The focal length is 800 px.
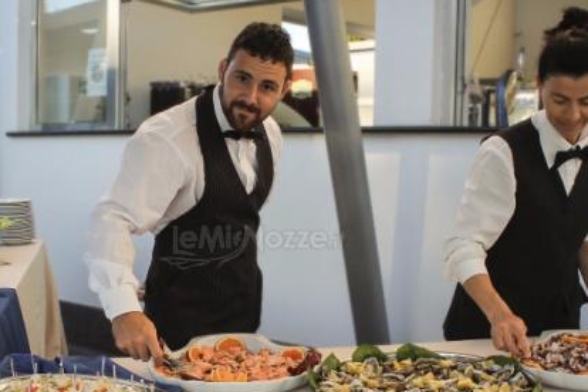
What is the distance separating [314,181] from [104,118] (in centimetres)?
244

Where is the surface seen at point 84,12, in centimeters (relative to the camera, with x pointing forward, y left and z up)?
(624, 164, 143)

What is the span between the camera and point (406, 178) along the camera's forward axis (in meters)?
3.99

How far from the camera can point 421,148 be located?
394cm

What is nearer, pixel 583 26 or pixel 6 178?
pixel 583 26

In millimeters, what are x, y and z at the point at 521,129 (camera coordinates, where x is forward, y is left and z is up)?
(2244, -625, 179)

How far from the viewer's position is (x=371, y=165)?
408 cm

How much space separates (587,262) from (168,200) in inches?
49.8

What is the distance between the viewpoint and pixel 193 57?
742 centimetres

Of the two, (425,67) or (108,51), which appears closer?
(425,67)

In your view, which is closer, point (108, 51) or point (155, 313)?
point (155, 313)

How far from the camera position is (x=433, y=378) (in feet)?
5.22

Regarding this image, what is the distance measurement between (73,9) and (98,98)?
0.73 metres

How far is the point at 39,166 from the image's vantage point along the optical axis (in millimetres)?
5821

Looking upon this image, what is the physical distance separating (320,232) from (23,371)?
278 cm

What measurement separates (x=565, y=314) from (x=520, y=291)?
0.62 ft

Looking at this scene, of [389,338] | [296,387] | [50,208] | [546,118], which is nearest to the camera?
[296,387]

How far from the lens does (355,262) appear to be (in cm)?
356

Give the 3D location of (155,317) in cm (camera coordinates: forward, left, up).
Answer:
(249, 44, -39)

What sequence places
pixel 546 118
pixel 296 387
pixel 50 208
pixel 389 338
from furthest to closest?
pixel 50 208 > pixel 389 338 > pixel 546 118 > pixel 296 387

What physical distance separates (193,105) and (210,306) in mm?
619

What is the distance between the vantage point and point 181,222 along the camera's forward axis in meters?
2.34

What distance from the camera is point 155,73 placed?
6935mm
